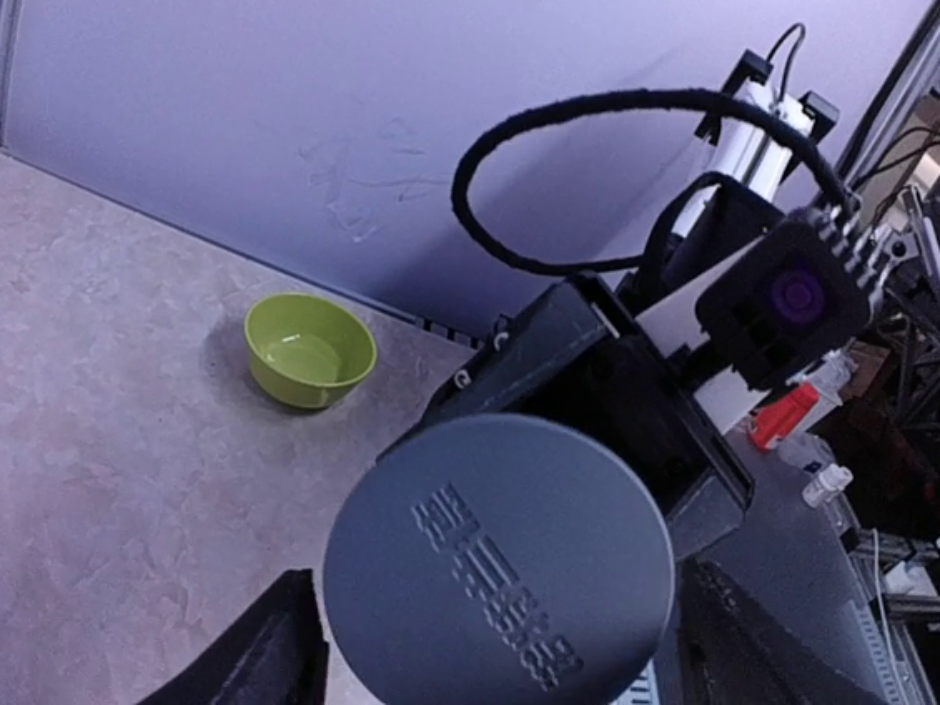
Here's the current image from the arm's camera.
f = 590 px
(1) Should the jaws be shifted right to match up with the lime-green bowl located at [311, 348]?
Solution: No
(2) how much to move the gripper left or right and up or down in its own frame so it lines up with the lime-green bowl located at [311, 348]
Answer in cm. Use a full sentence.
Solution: The in-plane displacement from the gripper axis to the lime-green bowl located at [311, 348] amounts to 16 centimetres left and 17 centimetres down.
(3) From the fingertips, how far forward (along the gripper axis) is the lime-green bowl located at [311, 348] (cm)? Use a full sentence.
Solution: The fingertips would draw level with the lime-green bowl located at [311, 348] after a forward move of 38 centimetres.
